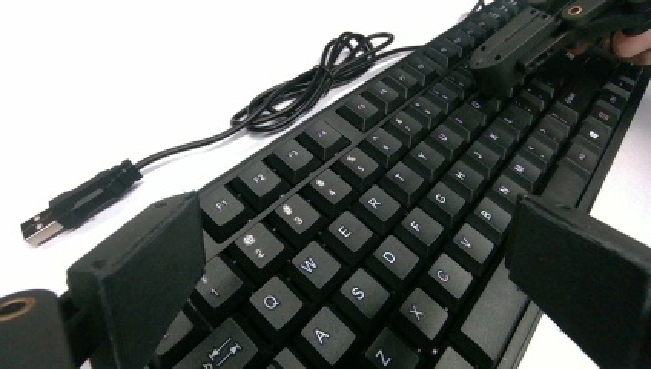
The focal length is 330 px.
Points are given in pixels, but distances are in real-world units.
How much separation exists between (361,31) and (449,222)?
175 millimetres

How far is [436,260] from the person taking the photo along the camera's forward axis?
12.8 centimetres

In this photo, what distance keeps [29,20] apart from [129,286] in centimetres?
24.5

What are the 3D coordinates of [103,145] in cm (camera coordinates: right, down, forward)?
(-10.8, -1.9, 16.2)

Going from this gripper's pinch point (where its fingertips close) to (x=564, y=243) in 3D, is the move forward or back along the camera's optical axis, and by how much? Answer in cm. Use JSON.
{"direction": "back", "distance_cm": 4.0}

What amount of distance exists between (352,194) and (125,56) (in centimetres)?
16.8

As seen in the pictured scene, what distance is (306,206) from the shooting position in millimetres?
132

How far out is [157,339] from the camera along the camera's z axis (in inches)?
2.75

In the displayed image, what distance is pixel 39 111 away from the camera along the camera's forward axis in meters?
0.169

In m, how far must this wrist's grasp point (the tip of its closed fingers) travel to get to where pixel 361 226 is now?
0.020

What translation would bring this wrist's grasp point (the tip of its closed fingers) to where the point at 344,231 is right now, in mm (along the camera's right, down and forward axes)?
(-2, 11, 15)

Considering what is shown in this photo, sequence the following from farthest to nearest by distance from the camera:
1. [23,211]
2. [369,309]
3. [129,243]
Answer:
[23,211], [369,309], [129,243]

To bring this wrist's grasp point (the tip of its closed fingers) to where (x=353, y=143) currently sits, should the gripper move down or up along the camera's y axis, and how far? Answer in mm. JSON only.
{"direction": "up", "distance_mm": 27}

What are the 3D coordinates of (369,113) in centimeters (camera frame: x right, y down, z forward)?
(2.2, -3.6, 16.8)

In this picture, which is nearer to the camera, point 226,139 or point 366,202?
point 366,202

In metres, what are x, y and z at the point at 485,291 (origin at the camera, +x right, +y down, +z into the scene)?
(0.060, 0.040, 0.125)

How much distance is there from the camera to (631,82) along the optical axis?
0.228 m

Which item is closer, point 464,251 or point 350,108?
point 464,251

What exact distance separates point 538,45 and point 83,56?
253 mm

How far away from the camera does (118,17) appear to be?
0.736 feet

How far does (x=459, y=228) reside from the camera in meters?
0.138

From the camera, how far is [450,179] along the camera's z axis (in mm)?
153

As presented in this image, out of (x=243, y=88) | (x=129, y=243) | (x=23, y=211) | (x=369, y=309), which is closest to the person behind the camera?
(x=129, y=243)

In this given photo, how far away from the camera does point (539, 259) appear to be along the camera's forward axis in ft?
0.267

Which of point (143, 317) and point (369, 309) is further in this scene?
point (369, 309)

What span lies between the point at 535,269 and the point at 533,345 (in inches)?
2.79

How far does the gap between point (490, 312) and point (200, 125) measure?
0.159m
